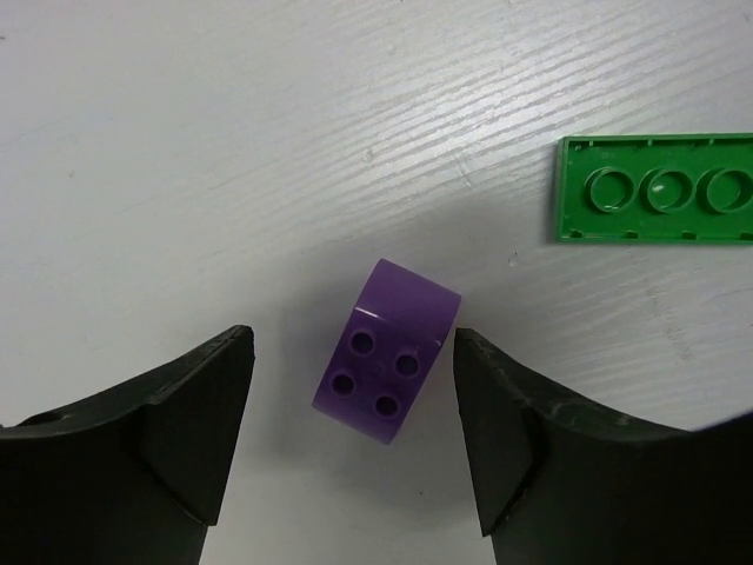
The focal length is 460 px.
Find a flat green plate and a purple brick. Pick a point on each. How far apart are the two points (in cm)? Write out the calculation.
Flat green plate: pixel (653, 188), depth ~ 13.9 cm
Purple brick: pixel (387, 353), depth ~ 15.0 cm
Gap across the image ~ 9.5 cm
Depth gap = 15.0 - 13.9 = 1.1 cm
Total distance = sqrt(gap across the image**2 + depth gap**2) = sqrt(9.5**2 + 1.1**2) = 9.6 cm
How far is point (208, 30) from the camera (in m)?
0.163
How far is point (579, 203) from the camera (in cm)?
14.4
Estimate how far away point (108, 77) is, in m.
0.174
